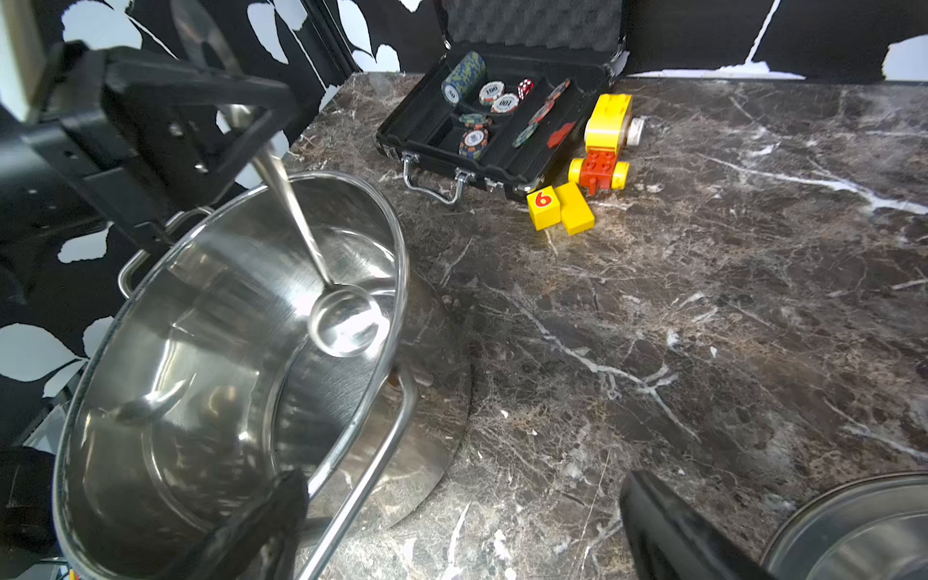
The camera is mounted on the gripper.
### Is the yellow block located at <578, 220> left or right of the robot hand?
right

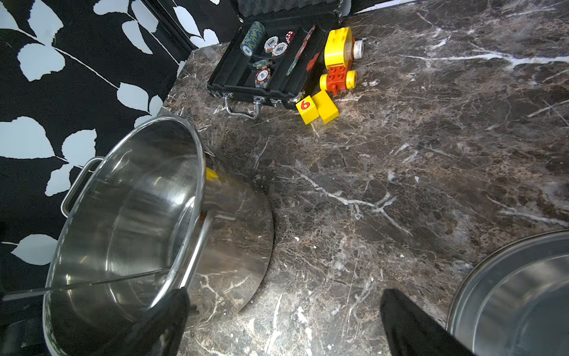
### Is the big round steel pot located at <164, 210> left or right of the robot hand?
left

